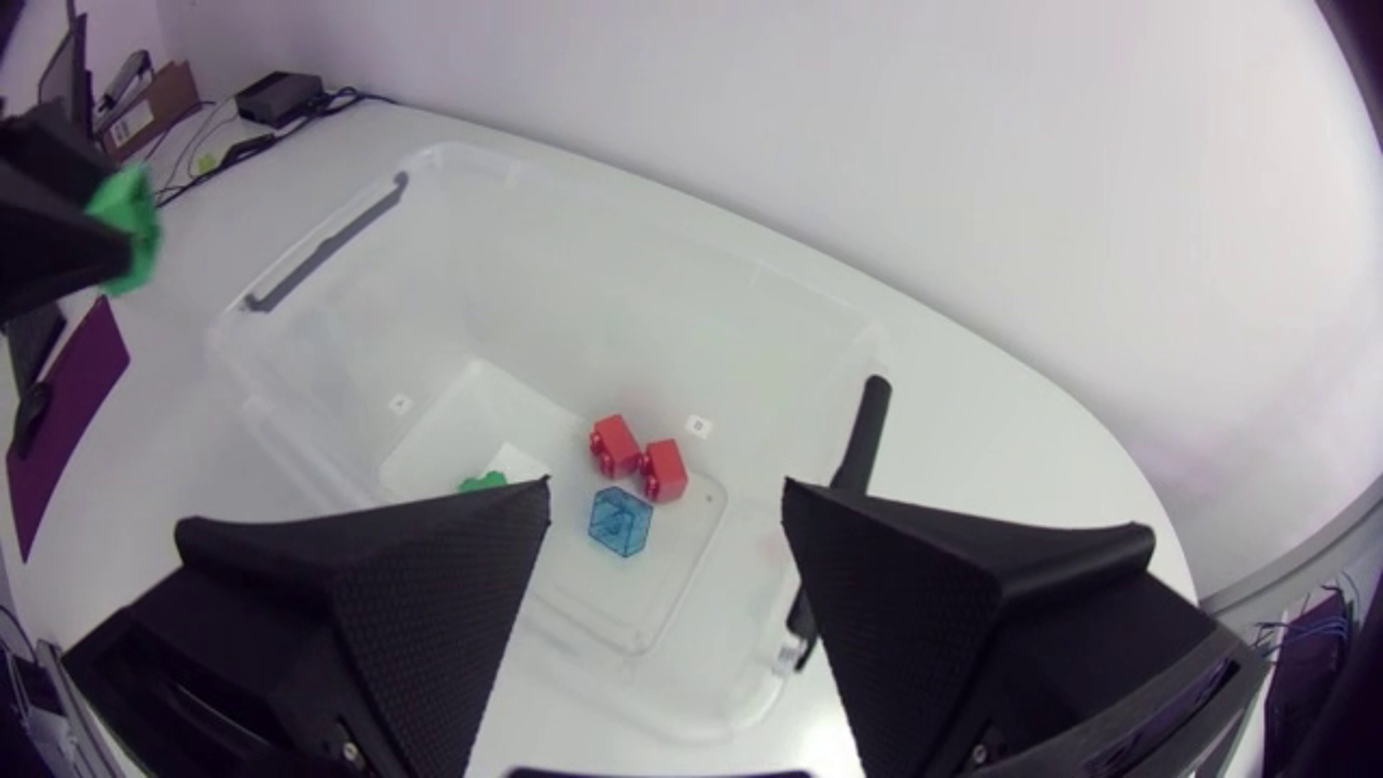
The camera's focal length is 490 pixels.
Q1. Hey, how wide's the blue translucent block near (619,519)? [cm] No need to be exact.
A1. Something like 4 cm.

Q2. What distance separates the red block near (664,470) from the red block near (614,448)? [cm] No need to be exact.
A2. Roughly 3 cm in a straight line.

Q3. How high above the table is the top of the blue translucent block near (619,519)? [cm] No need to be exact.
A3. Its top is 4 cm up.

